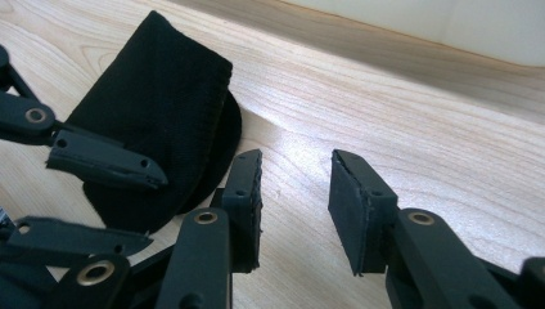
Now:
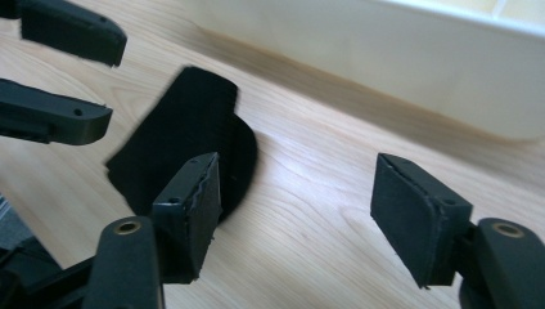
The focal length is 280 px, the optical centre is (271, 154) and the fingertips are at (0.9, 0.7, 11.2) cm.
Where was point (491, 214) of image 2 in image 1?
[502, 158]
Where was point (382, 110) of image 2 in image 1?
[374, 46]
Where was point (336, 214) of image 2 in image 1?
[315, 166]
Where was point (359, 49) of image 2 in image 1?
out of view
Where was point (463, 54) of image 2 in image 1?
out of view
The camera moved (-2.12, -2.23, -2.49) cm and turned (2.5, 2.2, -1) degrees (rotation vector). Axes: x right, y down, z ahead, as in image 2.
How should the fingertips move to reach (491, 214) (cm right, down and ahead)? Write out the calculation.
In image 1: (502, 158)
Lens distortion: small
With the camera's turn undone = (502, 158) rotated by (-2.5, -2.2, 1) degrees = (485, 174)
Shift in y = 174 - 214 = -40 px
Pixels from centre = 174 - 154 = 20 px
Depth = (focal length × move down - pixels from centre × move ahead) / shift = (280 × (-2.23) - 20 × (-2.49)) / (-40) = (-624.4 - (-49.8)) / (-40) = -574.6 / (-40) = 14.4 cm
Right of the camera = (x - centre x) × depth / focal length = (491 - 271) × 14.4 / 280 = 11.3 cm
Down from the camera = (y - centre y) × depth / focal length = (214 - 154) × 14.4 / 280 = 3.1 cm
From the fingertips = (right, down, depth) - fingertips = (11.3, 3.1, 14.4) - (0.9, 0.7, 11.2) = (10.4, 2.4, 3.2) cm
Between the fingers? no
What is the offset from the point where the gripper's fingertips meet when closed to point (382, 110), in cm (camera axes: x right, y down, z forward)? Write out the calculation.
In image 1: (374, 46)
Lens distortion: small
With the camera's turn undone = (374, 46) rotated by (-2.5, -2.2, 1) degrees = (362, 63)
Shift in y = 63 - 110 = -47 px
Pixels from centre = 63 - 154 = -91 px
Depth = (focal length × move down - pixels from centre × move ahead) / shift = (280 × (-2.23) - (-91) × (-2.49)) / (-47) = (-624.4 - 226.59) / (-47) = -850.99 / (-47) = 18.1 cm
Right of the camera = (x - centre x) × depth / focal length = (382 - 271) × 18.1 / 280 = 7.2 cm
Down from the camera = (y - centre y) × depth / focal length = (110 - 154) × 18.1 / 280 = -2.8 cm
From the fingertips = (right, down, depth) - fingertips = (7.2, -2.8, 18.1) - (0.9, 0.7, 11.2) = (6.3, -3.5, 6.9) cm
Between the fingers? no
